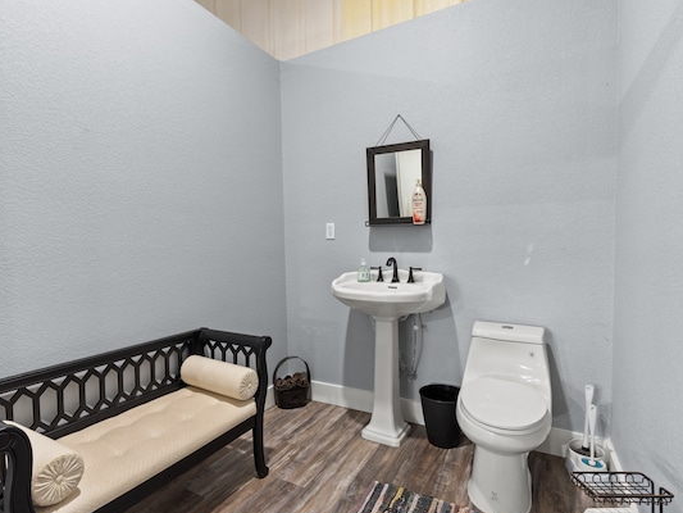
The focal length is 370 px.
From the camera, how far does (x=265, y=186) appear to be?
2626 mm

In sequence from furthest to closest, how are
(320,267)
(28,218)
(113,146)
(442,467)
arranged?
(320,267), (442,467), (113,146), (28,218)

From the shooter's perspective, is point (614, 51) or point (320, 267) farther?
point (320, 267)

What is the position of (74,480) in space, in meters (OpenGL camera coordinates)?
(-0.81, -0.68, -1.07)

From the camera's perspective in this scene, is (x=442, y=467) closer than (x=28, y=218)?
No

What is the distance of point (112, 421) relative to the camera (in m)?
1.55

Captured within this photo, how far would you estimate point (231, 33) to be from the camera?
231 cm

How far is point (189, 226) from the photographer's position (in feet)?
6.68

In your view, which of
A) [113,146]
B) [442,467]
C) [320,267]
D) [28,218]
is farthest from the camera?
[320,267]

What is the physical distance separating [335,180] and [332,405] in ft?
5.30

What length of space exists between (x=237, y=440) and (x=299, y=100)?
7.60ft

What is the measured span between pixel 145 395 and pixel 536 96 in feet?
8.23

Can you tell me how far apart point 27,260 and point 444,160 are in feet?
6.95

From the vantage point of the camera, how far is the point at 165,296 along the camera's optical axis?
6.26 feet

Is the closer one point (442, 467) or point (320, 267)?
point (442, 467)

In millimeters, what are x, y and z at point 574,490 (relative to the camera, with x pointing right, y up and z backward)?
(1089, -1102, -1825)

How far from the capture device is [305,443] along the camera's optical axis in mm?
2183

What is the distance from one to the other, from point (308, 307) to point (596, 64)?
2.15 m

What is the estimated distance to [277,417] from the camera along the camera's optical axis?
250 centimetres

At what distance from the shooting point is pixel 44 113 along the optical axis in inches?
55.2

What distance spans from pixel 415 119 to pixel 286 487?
2159mm

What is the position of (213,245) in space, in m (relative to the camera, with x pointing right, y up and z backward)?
(-0.78, 0.06, -2.20)

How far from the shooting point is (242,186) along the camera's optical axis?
242 cm
